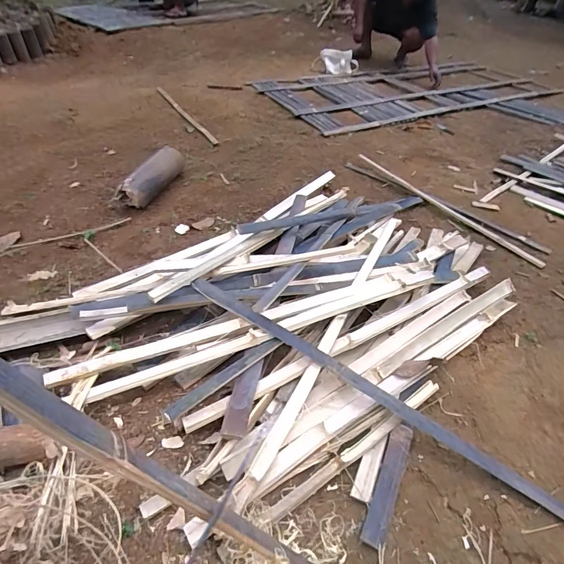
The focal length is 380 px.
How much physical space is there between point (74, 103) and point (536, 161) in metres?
2.345

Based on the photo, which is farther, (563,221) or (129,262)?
(563,221)

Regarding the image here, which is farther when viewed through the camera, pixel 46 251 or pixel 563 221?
pixel 563 221

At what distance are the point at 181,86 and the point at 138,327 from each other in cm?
204.6

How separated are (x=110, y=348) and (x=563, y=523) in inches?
38.16

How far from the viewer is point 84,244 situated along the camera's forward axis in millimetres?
1181

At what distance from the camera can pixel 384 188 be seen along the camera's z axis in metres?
1.606

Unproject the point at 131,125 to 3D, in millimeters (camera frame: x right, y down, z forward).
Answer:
(-757, -787, 1920)

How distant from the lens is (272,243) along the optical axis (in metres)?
1.207

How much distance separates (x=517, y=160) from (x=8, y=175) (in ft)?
7.357

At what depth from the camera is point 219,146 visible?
1.721 m

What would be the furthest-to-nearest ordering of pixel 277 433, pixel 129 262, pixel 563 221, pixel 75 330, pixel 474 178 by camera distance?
pixel 474 178
pixel 563 221
pixel 129 262
pixel 75 330
pixel 277 433

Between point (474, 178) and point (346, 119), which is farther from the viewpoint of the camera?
point (346, 119)

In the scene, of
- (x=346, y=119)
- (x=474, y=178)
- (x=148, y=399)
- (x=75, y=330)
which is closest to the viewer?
(x=148, y=399)

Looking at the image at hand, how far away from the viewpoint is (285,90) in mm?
2433

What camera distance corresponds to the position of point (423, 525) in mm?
671

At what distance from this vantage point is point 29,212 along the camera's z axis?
1294 mm

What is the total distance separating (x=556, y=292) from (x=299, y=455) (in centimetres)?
94.5

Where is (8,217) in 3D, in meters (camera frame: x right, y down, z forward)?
(-0.903, -0.212, 1.262)

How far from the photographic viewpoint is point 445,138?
2.091 meters

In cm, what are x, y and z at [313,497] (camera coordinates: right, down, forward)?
(5.6, 39.0, 69.3)

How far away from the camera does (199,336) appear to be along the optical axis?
85.1cm

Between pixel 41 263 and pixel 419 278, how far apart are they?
1.050 m
